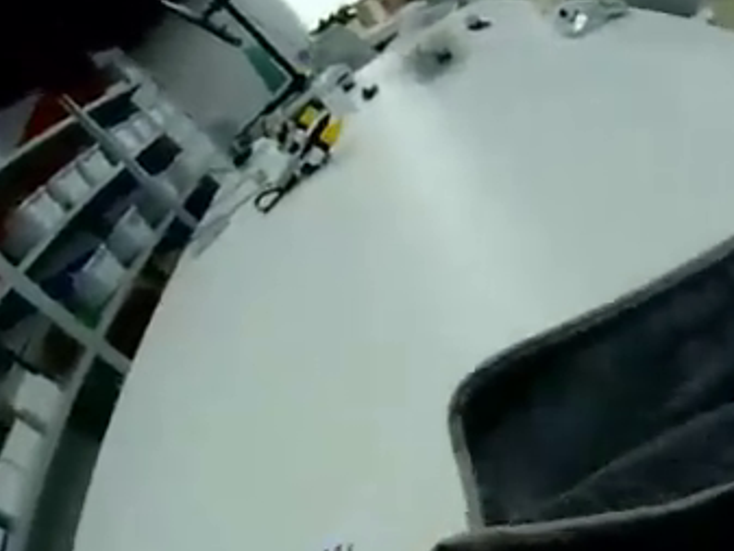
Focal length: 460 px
Comparing point (245, 264) and point (131, 266), the more distant object is point (131, 266).
The segment joining point (369, 14) and point (358, 314) has a length of 3.53 m.
From point (127, 186) to point (170, 218) it is 0.56 m.
